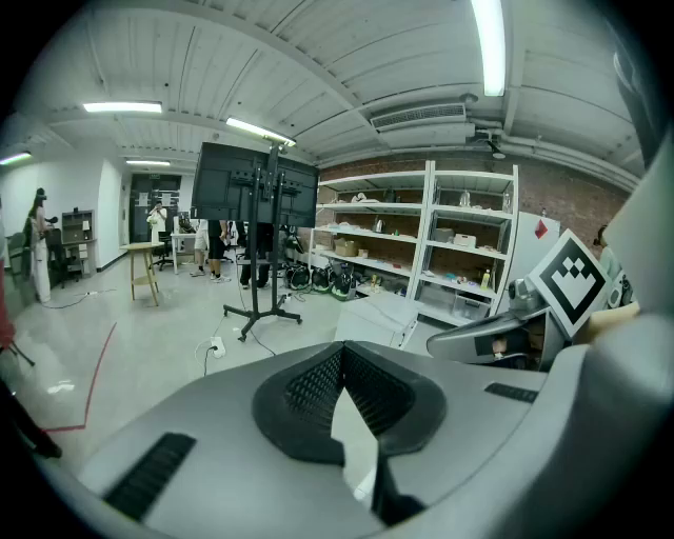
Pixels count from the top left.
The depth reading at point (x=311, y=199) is 1.65 metres.
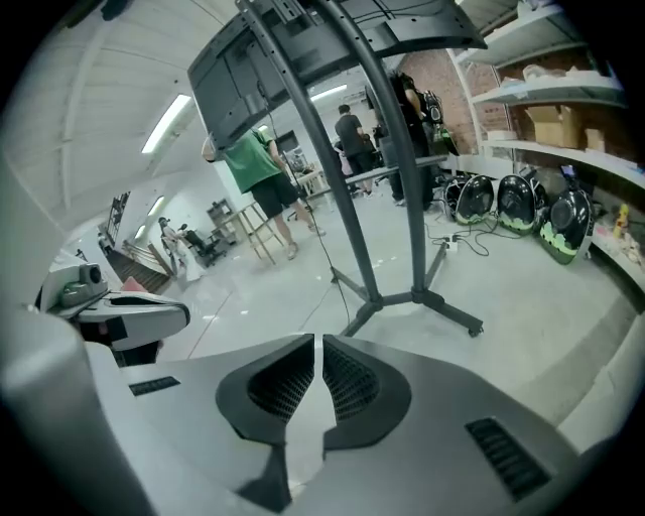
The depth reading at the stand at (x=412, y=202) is 0.39 metres.
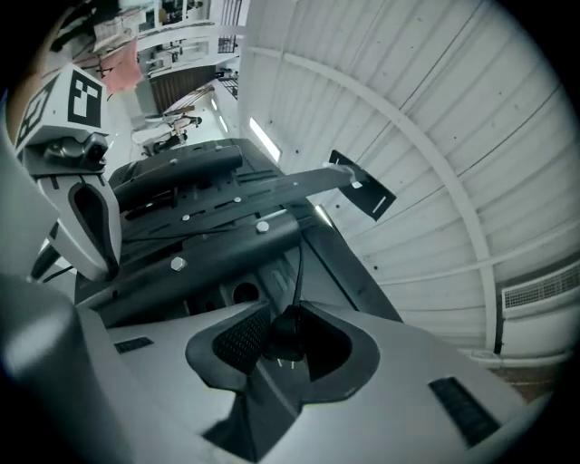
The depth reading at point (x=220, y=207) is 0.22 metres.
